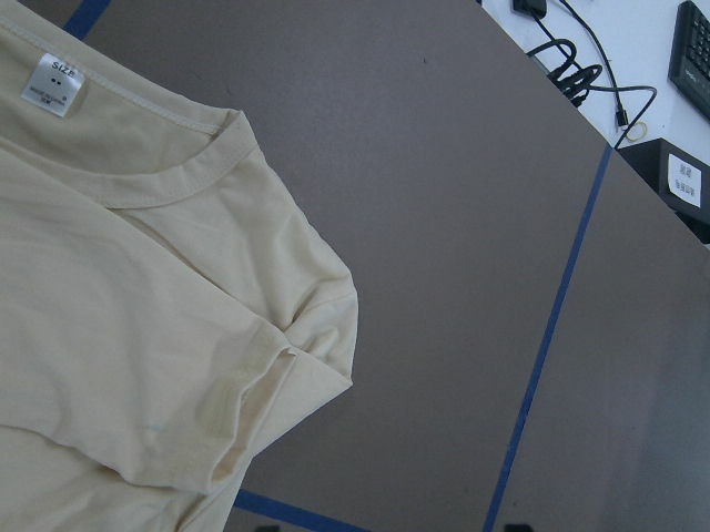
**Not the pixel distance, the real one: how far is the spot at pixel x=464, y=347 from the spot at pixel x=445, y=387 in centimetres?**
Around 3.5 cm.

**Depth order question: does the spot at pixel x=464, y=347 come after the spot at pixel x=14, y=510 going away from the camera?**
Yes

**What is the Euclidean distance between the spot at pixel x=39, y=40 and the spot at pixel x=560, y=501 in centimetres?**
50.8 cm or so.

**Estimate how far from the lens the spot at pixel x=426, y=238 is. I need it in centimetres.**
That's 38.6 cm.

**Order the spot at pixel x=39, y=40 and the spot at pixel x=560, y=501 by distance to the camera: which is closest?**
The spot at pixel x=39, y=40 is in front.

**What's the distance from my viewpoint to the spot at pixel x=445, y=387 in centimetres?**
I'd estimate 39.2 cm.

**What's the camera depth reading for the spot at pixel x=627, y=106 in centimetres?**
Around 68.4 cm.

